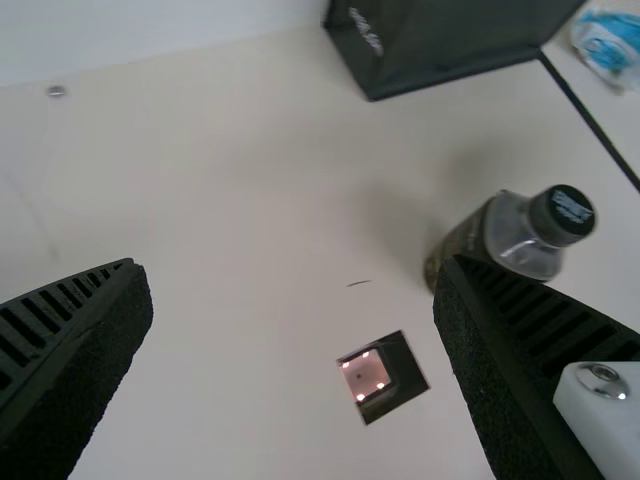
- Determine the physical width of the dark cap. Use mm. Format: JSON
- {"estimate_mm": 40}
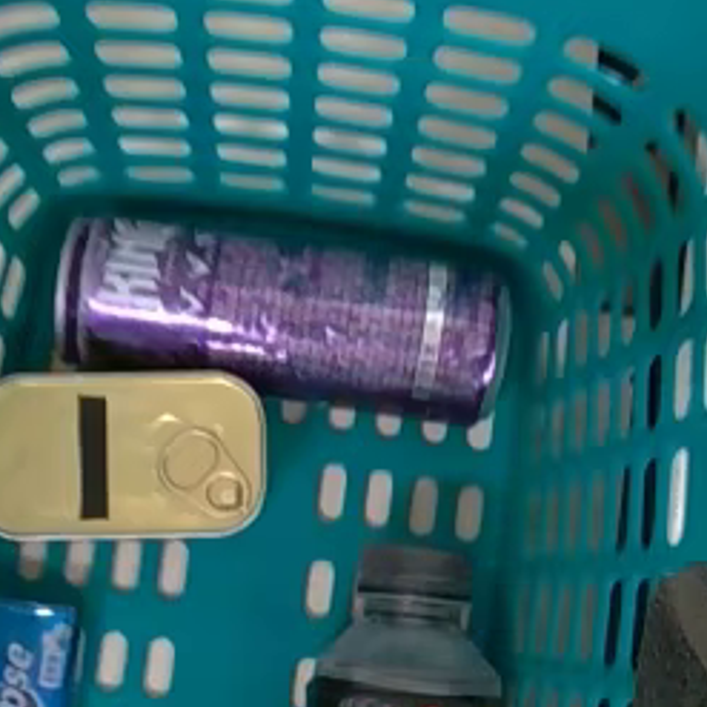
- Determine the physical width of the purple can. Use mm. Format: JSON
- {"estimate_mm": 51}
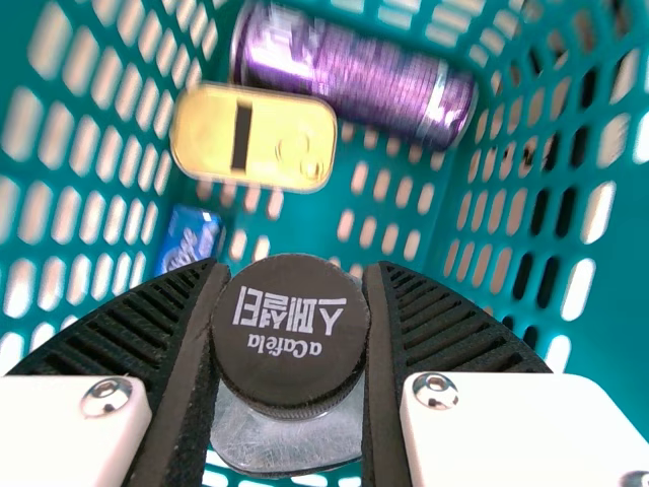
- Determine the physical width of the gold tin. Use mm. Format: JSON
- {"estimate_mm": 57}
